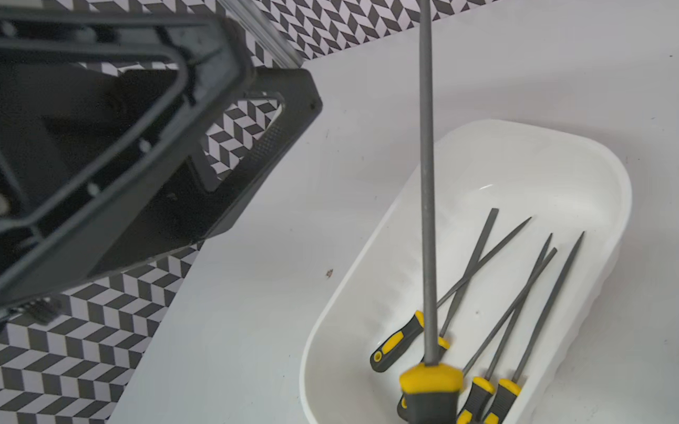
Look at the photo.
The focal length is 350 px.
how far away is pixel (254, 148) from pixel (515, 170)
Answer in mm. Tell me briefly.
Between pixel (515, 170) and pixel (254, 148), the distance is 216 millimeters.
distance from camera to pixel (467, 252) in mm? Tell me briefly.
From the viewpoint of this photo, pixel (467, 252) is 284 millimeters away.
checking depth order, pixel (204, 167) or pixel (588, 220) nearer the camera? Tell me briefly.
Comparing pixel (204, 167) and pixel (588, 220), the smaller distance from the camera belongs to pixel (204, 167).
